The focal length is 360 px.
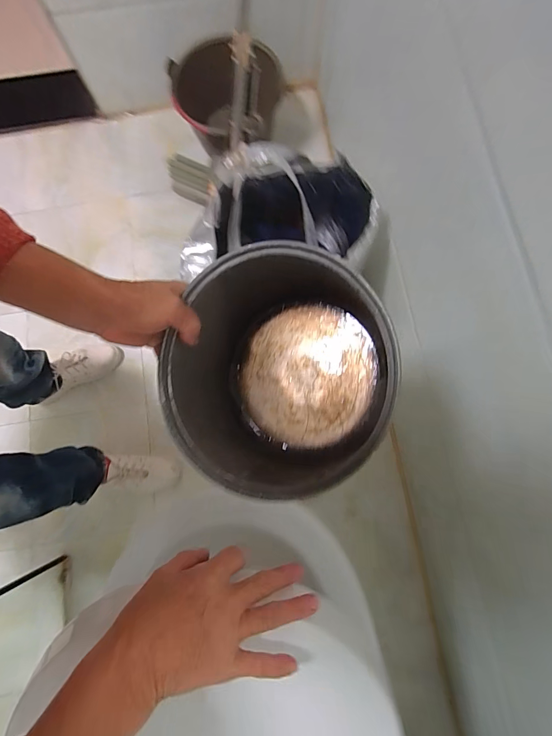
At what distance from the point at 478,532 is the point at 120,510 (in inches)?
31.27

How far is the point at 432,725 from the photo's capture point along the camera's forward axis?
707 mm

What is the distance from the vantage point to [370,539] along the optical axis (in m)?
0.782

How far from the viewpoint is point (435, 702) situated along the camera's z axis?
2.362 feet

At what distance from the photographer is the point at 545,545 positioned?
672mm

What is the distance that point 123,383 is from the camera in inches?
36.45

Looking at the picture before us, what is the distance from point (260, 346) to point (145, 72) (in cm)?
87.7

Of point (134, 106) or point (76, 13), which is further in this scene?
point (134, 106)

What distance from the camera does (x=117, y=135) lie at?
3.350 ft

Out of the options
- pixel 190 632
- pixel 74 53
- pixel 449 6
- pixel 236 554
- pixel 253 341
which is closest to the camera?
pixel 190 632

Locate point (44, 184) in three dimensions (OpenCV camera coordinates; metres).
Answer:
(-0.640, -0.510, 0.997)

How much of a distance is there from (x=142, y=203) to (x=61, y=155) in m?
0.281

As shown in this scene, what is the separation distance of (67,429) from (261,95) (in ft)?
3.113

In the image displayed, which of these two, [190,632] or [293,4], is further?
[293,4]

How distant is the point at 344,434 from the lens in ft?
1.224

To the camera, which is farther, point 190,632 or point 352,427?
point 352,427

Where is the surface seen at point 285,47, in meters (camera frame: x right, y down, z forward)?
(0.026, -0.903, 1.015)

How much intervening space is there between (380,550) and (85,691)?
2.188 ft

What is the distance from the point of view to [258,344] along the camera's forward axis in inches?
16.25

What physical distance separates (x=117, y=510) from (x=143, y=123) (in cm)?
103.6

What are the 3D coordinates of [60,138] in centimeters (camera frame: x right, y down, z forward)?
(-60.9, -65.0, 101.8)

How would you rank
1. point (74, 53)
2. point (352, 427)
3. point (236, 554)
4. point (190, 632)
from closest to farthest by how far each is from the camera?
point (190, 632), point (236, 554), point (352, 427), point (74, 53)

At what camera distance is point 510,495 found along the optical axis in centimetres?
71.8
